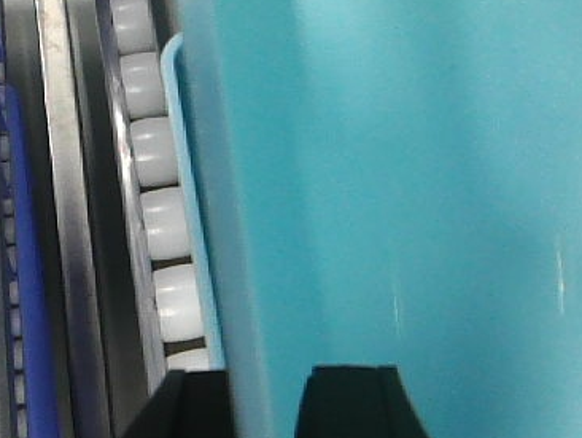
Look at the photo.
(1) How far into the scene is the surface at 191,397, counting from the camera (m)?
Solution: Around 0.10 meters
(2) Can you measure the surface at 520,19 to the surface at 255,365 (m)?
Solution: Around 0.16 meters
(3) Give me the range from the camera to the surface at 476,115. Use m.
Solution: Around 0.21 meters
(4) How far is the surface at 457,112 from me, looking through this camera (m)?
Solution: Around 0.21 meters
